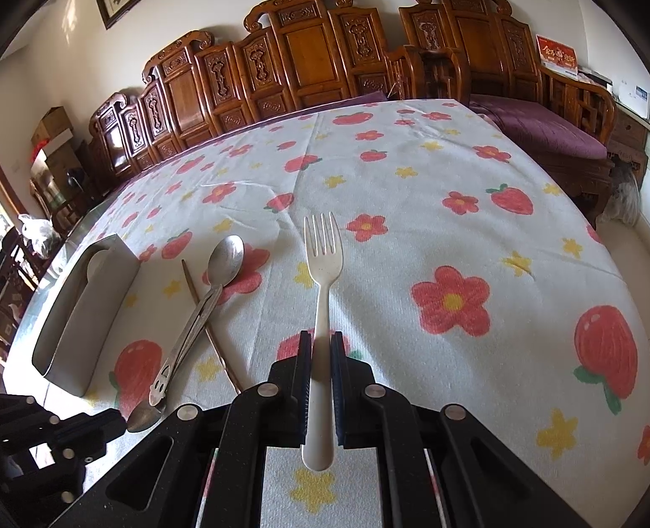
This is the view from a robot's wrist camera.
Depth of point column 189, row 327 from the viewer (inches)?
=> Roughly 7.4 inches.
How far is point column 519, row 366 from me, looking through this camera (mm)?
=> Roughly 111 millimeters.
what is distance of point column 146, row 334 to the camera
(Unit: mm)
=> Roughly 198 millimeters.
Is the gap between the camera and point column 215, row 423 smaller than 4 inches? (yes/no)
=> Yes.
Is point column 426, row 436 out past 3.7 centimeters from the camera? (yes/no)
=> Yes.
